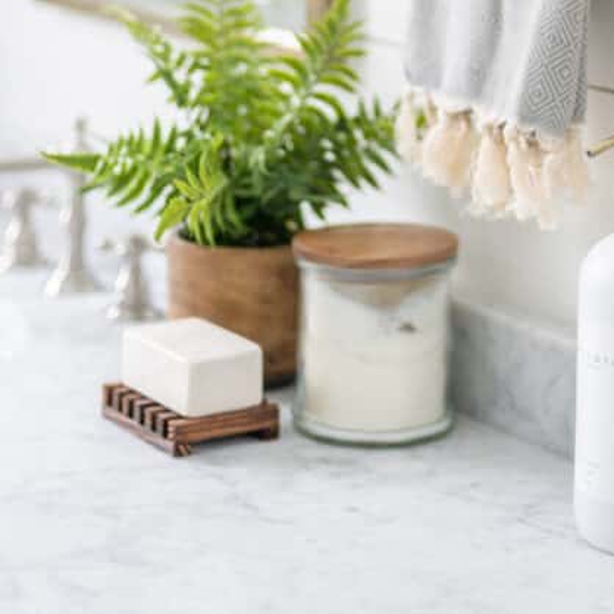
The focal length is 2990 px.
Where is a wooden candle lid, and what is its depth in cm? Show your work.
Location: (376, 247)
Endpoints: (294, 247), (459, 244)
Apparent size = sqrt((459 - 294)^2 + (247 - 244)^2) = 165 px
Real size ≈ 9.9 cm
Depth = focal length * real size / apparent size = 2990 * 9.9 / 165 = 179.4 cm
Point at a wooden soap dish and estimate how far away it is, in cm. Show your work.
Location: (182, 425)
Endpoints: (102, 412), (276, 431)
Apparent size = sqrt((276 - 102)^2 + (431 - 412)^2) = 175 px
Real size ≈ 10.6 cm
Depth = focal length * real size / apparent size = 2990 * 10.6 / 175 = 181.1 cm
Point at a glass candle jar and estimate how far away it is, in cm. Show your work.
Location: (373, 332)
Endpoints: (370, 442), (378, 225)
Apparent size = sqrt((378 - 370)^2 + (442 - 225)^2) = 217 px
Real size ≈ 13.0 cm
Depth = focal length * real size / apparent size = 2990 * 13.0 / 217 = 179.1 cm
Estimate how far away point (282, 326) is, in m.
1.885
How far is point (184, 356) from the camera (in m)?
1.782
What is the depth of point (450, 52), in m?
1.791
